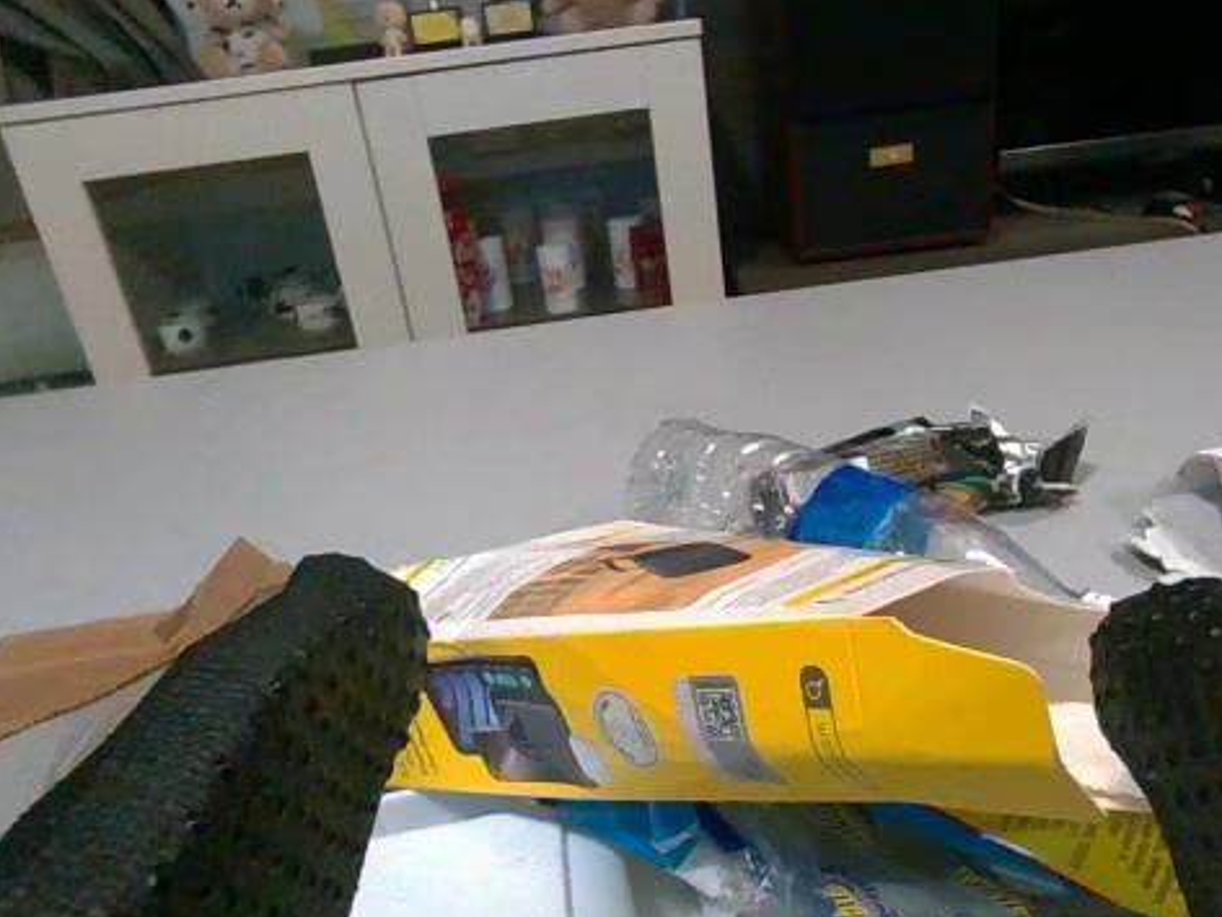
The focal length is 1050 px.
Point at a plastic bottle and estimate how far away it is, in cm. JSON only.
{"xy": [700, 475], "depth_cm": 31.5}
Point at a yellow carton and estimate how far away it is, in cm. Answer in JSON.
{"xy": [625, 661], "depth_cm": 15.8}
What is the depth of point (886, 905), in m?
0.172
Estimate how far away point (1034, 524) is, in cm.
36.7
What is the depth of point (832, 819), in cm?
17.9
